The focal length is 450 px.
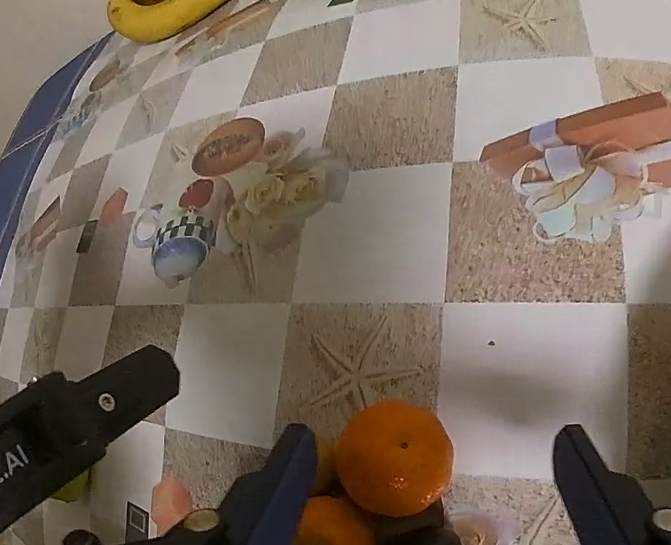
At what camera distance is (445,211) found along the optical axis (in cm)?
17.6

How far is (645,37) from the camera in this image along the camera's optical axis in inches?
6.47

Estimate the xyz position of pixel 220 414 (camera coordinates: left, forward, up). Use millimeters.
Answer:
(53, 191, -62)

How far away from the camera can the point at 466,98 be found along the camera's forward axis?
0.19 metres

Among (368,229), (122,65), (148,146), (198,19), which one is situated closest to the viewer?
(368,229)

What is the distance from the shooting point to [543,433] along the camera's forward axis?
0.429 feet

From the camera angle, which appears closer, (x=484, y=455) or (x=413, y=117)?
(x=484, y=455)

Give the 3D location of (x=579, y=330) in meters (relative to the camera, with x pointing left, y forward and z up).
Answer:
(-0.083, 0.137, -0.019)

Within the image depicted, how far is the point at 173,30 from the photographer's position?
367 mm

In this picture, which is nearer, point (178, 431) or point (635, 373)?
point (635, 373)

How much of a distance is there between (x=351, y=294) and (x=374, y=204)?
1.59 inches

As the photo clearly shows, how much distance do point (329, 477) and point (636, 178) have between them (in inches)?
6.42

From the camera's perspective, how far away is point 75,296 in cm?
28.3

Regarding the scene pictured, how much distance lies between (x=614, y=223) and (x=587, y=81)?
0.08 m

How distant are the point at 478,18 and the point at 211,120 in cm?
17.2

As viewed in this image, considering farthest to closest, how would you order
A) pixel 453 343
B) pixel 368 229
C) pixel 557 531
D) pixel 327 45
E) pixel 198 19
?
pixel 198 19 > pixel 327 45 > pixel 368 229 > pixel 453 343 > pixel 557 531

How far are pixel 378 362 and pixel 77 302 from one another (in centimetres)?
23.1

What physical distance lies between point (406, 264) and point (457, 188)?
0.126 ft

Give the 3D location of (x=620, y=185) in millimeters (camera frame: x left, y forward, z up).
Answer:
(-108, 147, 37)

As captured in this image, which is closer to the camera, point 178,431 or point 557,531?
point 557,531

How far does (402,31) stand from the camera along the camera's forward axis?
23.0 cm

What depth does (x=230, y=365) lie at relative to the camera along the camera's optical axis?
0.649 ft

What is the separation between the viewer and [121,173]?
306 millimetres
